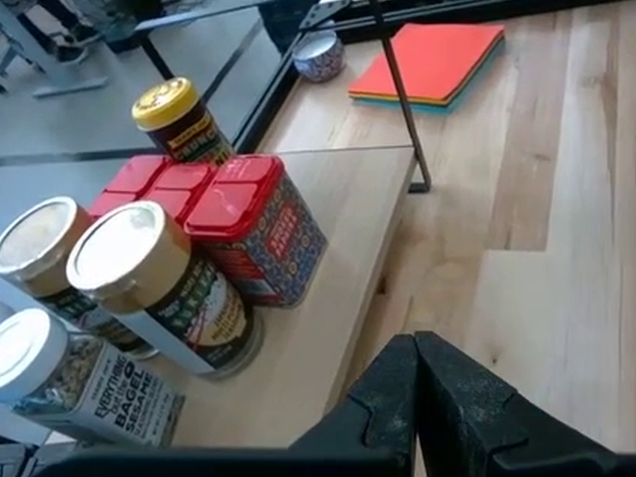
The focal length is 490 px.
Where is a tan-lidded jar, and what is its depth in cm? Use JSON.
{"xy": [137, 265], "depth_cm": 23.3}
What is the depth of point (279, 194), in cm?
30.2
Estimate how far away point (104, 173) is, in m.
2.431
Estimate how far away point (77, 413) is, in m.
0.243
